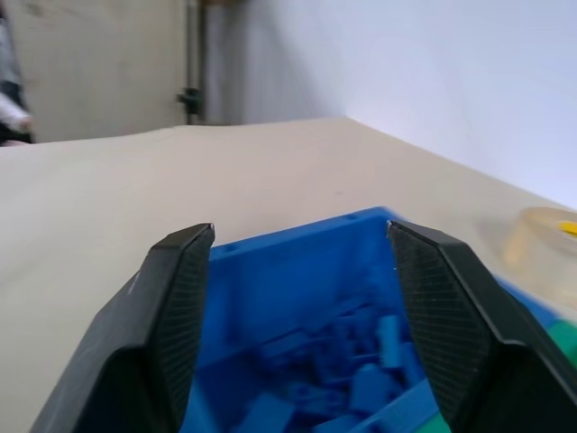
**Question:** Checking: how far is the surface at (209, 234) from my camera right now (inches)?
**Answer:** 3.8

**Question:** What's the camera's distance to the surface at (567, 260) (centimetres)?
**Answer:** 33.9

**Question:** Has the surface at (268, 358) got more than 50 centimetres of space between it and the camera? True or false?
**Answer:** False.

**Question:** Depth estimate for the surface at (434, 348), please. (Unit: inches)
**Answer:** 2.9

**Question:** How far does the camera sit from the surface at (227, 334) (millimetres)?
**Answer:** 215

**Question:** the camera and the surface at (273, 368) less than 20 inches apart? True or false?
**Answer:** True.

